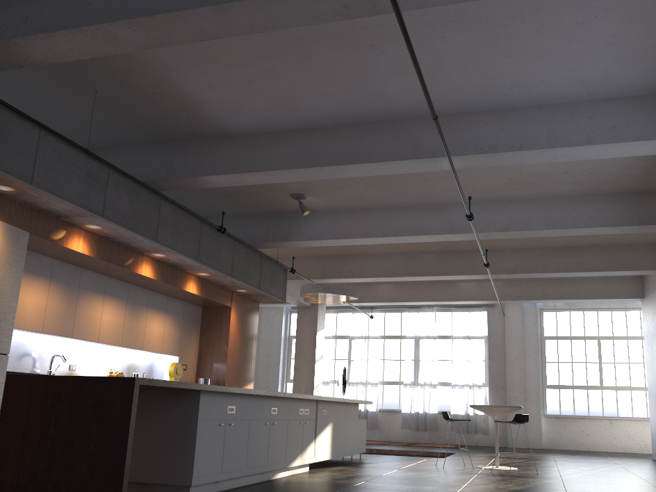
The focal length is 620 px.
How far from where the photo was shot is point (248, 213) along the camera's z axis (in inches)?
413

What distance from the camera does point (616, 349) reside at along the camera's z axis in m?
16.1

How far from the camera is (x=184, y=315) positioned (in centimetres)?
1016

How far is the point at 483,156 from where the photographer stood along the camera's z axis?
651 cm

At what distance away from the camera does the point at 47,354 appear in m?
7.67

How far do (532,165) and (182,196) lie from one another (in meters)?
5.29

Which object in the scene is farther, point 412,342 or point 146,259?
point 412,342

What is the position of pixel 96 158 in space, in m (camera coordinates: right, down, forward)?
(-2.43, -0.92, 6.62)

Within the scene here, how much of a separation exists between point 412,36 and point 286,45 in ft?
3.72

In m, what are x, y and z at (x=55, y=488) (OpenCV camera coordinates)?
(-1.92, 1.71, 4.39)

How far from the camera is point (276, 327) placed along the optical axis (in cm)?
1885

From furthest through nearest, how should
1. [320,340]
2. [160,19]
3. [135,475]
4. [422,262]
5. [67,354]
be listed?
[320,340], [422,262], [67,354], [135,475], [160,19]

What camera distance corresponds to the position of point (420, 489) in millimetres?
6392

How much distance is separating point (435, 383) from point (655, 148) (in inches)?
470

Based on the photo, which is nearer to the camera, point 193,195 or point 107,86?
point 107,86

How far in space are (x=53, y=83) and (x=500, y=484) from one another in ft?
21.9

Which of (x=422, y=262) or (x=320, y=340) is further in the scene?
(x=320, y=340)

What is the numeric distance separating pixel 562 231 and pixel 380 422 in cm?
1007

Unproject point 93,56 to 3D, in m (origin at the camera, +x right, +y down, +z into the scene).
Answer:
(-1.88, -1.51, 5.07)

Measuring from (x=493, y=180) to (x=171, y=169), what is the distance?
14.1 feet

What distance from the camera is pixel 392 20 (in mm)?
5184

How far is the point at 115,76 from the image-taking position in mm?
6356

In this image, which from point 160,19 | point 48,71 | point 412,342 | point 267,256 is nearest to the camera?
point 160,19
